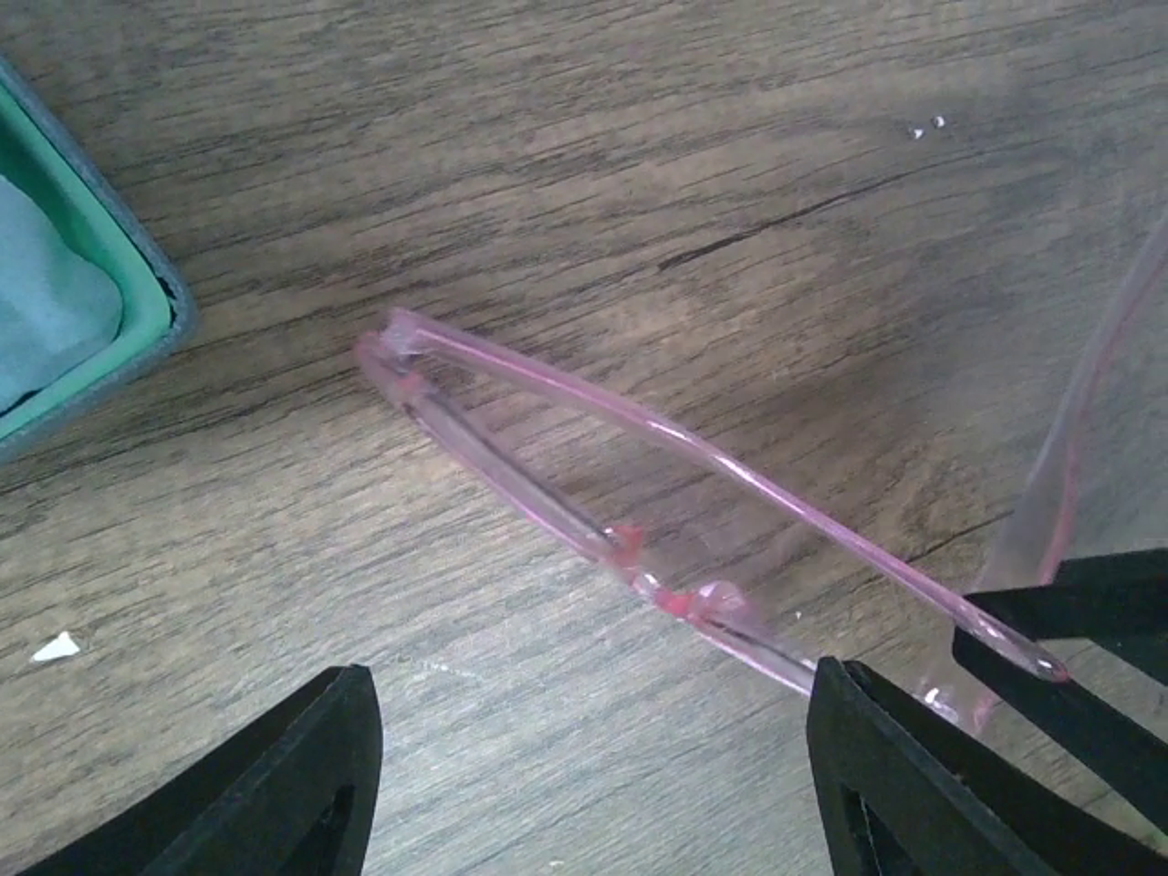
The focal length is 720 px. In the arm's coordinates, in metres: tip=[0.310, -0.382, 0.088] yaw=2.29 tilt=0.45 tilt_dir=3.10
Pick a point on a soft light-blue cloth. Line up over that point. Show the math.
Soft light-blue cloth: at (59, 300)
Going straight down, the gripper lands at: (491, 556)
Error right in the picture ≈ -0.080 m
Error up in the picture ≈ 0.058 m
Picture right, in the arm's axes = (cos(yaw), sin(yaw)) = (cos(2.29), sin(2.29)) = (-0.659, 0.752)
Picture up, in the arm's axes = (-sin(yaw), cos(yaw)) = (-0.752, -0.659)
Move = error right × picture right + error up × picture up = -0.080 × (-0.659, 0.752) + 0.058 × (-0.752, -0.659) = (0.009, -0.098) m
Target = tip + move = (0.310, -0.382) + (0.009, -0.098) = (0.319, -0.480) m
Length of the move = √(0.009² + (-0.098)²) = 0.098 m
Already lined up (within 0.02 m)? 0.098 ≥ 0.02, so no
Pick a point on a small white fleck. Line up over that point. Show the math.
Small white fleck: at (62, 646)
Going straight down, the gripper lands at: (491, 556)
Error right in the picture ≈ -0.088 m
Error up in the picture ≈ -0.011 m
Picture right, in the arm's axes = (cos(yaw), sin(yaw)) = (cos(2.29), sin(2.29)) = (-0.659, 0.752)
Picture up, in the arm's axes = (-sin(yaw), cos(yaw)) = (-0.752, -0.659)
Move = error right × picture right + error up × picture up = -0.088 × (-0.659, 0.752) + (-0.011) × (-0.752, -0.659) = (0.066, -0.059) m
Target = tip + move = (0.310, -0.382) + (0.066, -0.059) = (0.376, -0.441) m
Length of the move = √(0.066² + (-0.059)²) = 0.089 m
Already lined up (within 0.02 m)? 0.089 ≥ 0.02, so no
